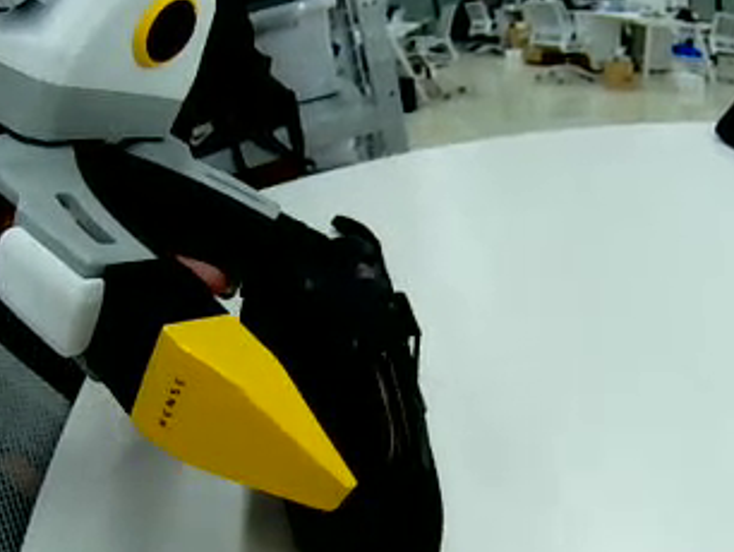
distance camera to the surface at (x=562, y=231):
32.8 centimeters.
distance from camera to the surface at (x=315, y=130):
107.0 centimeters.
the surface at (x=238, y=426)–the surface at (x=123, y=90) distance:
10.1 centimeters.
